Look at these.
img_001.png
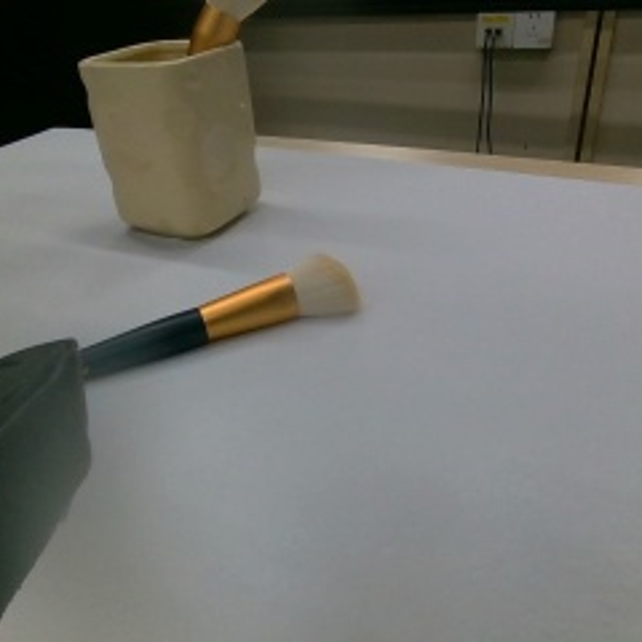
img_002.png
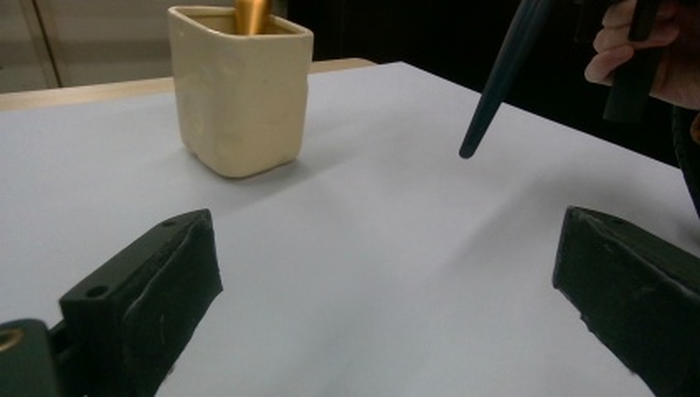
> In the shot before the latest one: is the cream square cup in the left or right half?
left
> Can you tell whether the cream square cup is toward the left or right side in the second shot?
left
